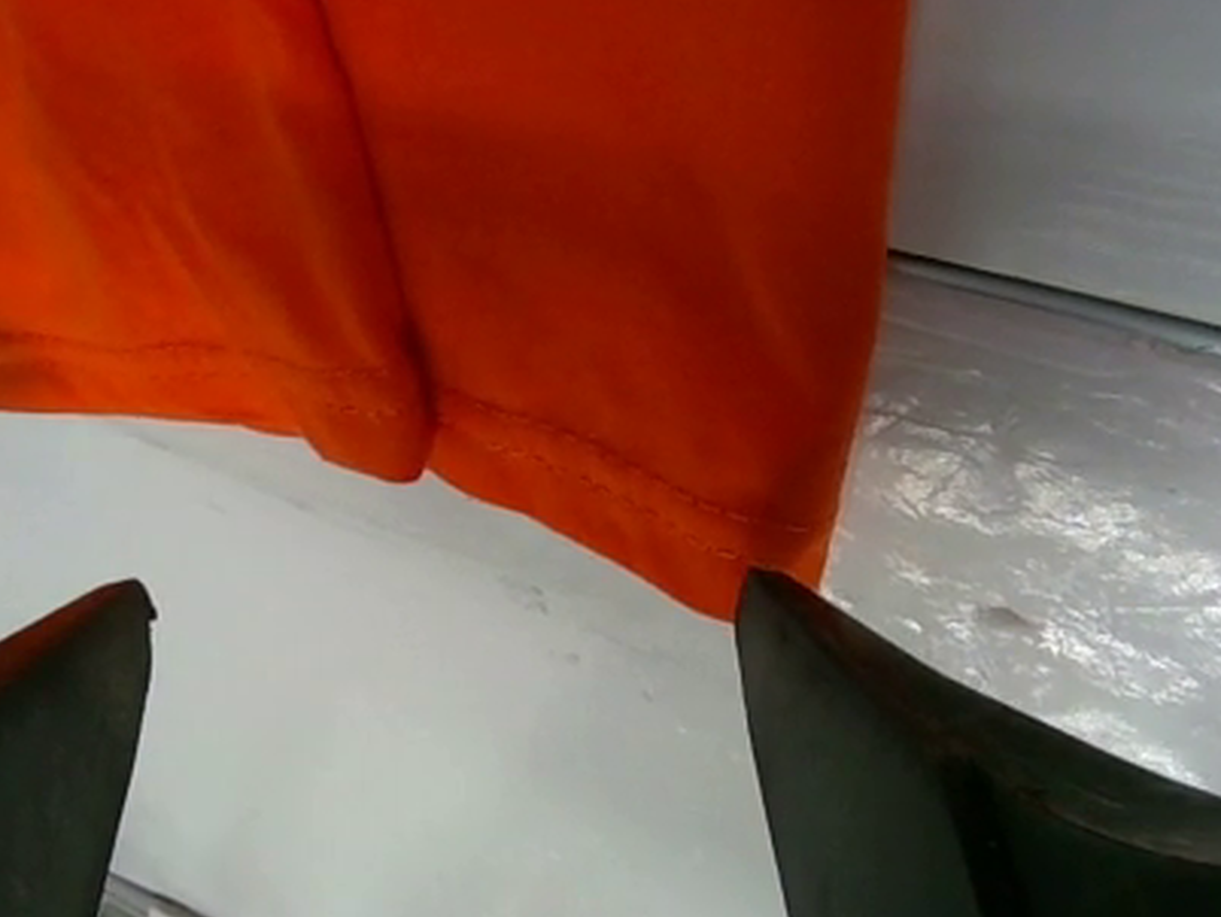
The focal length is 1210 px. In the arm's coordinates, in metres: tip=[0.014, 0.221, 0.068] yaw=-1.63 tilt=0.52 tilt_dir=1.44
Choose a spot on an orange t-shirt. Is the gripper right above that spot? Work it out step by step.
Orange t-shirt: at (396, 86)
Where the gripper would land: (539, 464)
Error right in the picture ≈ -0.025 m
Error up in the picture ≈ 0.047 m
Picture right, in the arm's axes = (cos(yaw), sin(yaw)) = (cos(-1.63), sin(-1.63)) = (-0.059, -0.998)
Picture up, in the arm's axes = (-sin(yaw), cos(yaw)) = (0.998, -0.059)
Move = error right × picture right + error up × picture up = -0.025 × (-0.059, -0.998) + 0.047 × (0.998, -0.059) = (0.048, 0.022) m
New position = tip + move = (0.014, 0.221) + (0.048, 0.022) = (0.062, 0.243) m
Length of the move = √(0.048² + 0.022²) = 0.053 m
Lined up (within 0.02 m)? 0.053 ≥ 0.02, so no
